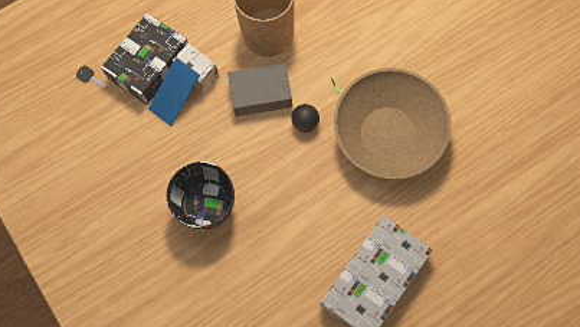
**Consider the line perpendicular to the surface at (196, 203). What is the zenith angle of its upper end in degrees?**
0°

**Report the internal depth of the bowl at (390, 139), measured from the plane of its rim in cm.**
5.0 cm

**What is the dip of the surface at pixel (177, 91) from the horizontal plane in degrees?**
34°

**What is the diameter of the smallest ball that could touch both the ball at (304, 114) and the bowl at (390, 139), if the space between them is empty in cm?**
3.0 cm

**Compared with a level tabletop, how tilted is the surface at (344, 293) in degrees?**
0°

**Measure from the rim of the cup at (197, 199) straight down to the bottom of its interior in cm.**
6.6 cm

